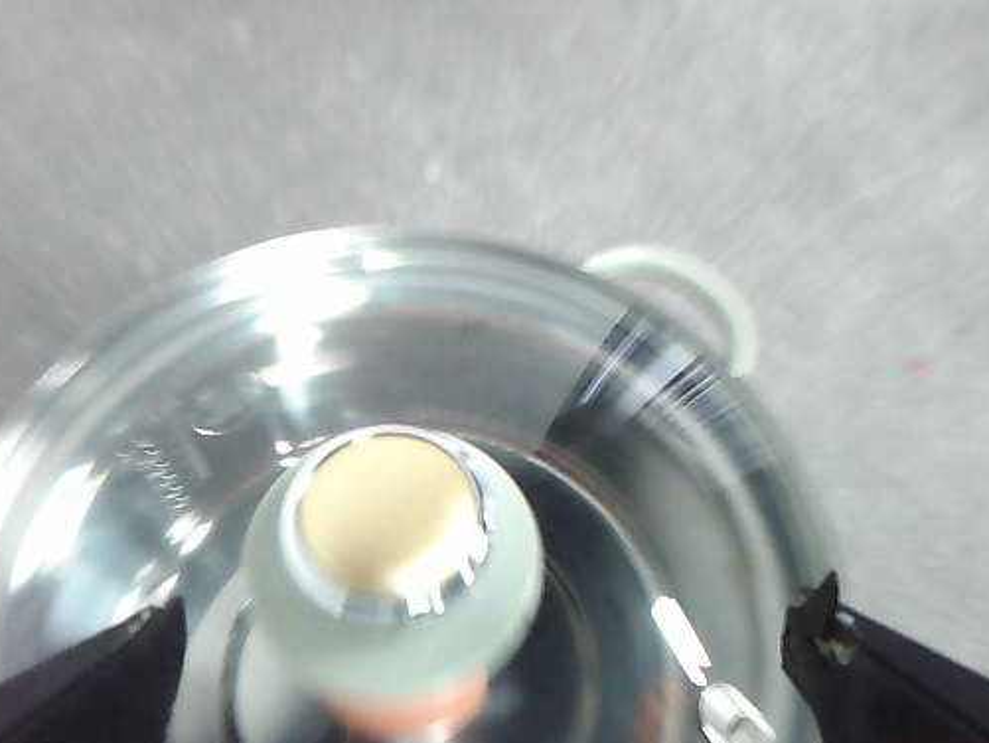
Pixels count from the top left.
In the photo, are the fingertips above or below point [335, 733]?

above

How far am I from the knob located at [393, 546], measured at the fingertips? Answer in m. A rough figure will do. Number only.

0.06

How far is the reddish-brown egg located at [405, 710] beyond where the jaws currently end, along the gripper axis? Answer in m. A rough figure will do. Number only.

0.06

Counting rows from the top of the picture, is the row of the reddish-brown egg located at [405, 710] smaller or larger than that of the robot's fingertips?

larger

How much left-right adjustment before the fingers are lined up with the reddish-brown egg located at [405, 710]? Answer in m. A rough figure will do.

left: 0.02

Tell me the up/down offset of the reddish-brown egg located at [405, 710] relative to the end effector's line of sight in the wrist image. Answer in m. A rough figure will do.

down: 0.06

